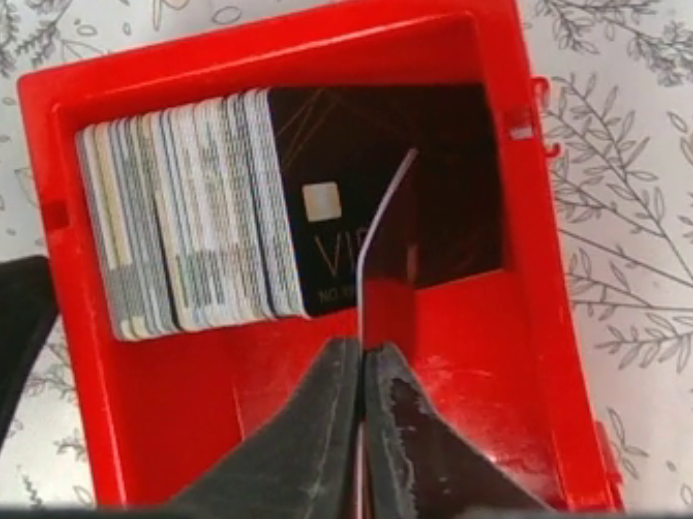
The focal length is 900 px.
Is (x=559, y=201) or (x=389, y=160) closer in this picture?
(x=389, y=160)

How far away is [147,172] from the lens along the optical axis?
0.210 m

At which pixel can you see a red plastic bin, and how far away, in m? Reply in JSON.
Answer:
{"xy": [197, 406], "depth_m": 0.255}

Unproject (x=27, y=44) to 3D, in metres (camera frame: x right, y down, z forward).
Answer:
(-0.106, -0.072, 0.298)

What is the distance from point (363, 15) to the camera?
0.195 m

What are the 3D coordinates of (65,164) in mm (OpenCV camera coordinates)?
(-67, -23, 213)

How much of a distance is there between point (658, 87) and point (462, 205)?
0.075m

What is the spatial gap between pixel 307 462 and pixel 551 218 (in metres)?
0.120

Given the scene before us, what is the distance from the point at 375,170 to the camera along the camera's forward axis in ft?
0.696

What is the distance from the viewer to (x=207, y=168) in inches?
8.07

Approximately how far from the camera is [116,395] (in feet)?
0.719

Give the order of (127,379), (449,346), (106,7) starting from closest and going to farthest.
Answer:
(127,379) → (449,346) → (106,7)

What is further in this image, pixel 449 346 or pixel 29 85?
pixel 449 346

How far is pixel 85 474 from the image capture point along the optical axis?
0.305 m

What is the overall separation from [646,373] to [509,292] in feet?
0.161

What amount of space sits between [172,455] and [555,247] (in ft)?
0.378

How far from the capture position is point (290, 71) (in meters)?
0.205

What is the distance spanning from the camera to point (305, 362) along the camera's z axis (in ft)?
0.901
